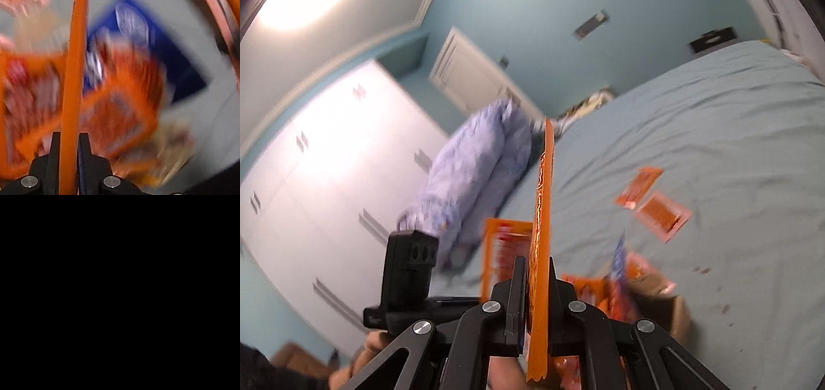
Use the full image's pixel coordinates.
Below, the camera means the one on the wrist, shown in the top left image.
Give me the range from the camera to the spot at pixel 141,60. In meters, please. Depth: 0.172 m.
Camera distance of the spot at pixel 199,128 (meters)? Approximately 0.409 m.
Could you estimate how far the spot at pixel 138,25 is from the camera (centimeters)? Roughly 17.7 cm from the viewpoint.
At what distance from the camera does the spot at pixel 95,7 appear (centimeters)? Roughly 37.5 cm from the viewpoint.
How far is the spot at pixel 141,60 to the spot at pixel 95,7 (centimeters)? Best guess: 25.1 cm.
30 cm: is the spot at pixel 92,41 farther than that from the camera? No.
